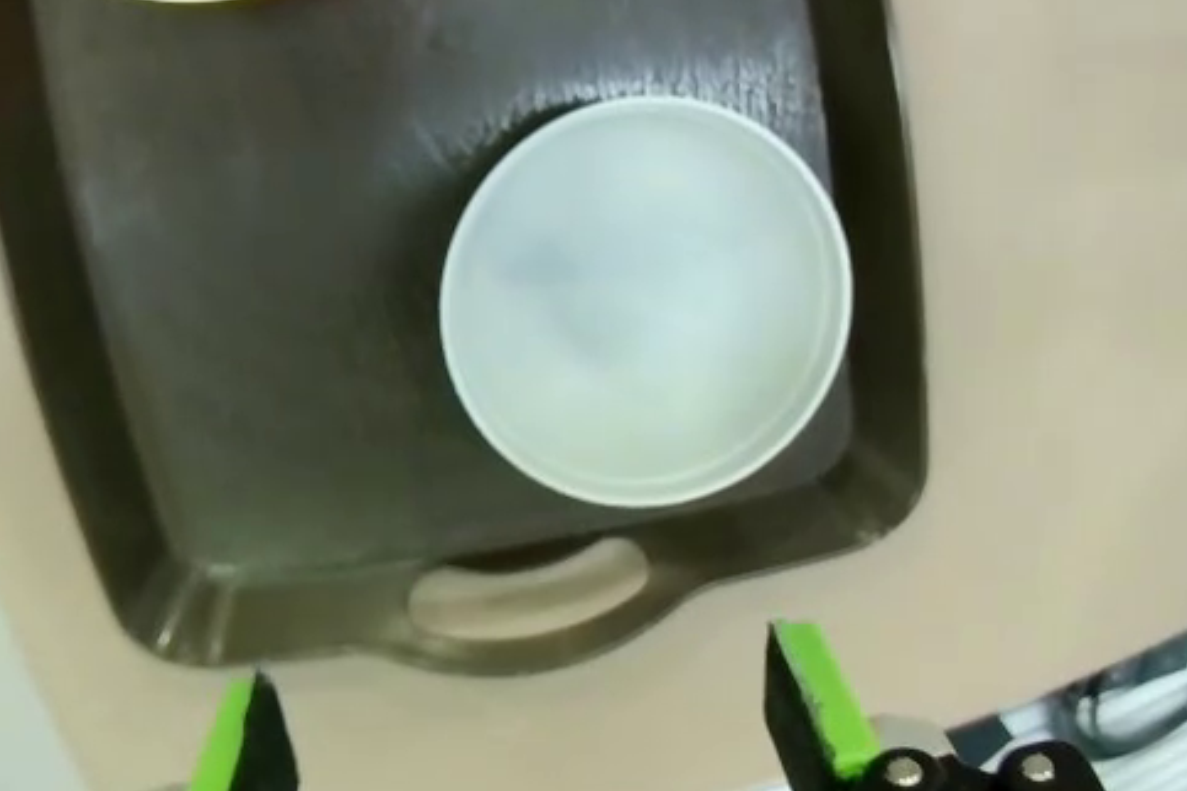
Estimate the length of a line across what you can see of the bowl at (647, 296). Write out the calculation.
Real size ~ 11.8 cm
Edges: (646, 97), (646, 507)
Size in pixels = 507 - 97 = 410 px
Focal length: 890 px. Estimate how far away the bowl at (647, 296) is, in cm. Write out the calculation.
Depth = focal length * real size / size in pixels = 890 * 11.8 / 410 = 25.6 cm
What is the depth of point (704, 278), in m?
0.26
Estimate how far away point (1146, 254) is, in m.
0.32
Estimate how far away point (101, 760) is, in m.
0.32
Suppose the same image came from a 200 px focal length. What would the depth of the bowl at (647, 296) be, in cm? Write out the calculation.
Depth = focal length * real size / size in pixels = 200 * 11.8 / 410 = 5.8 cm
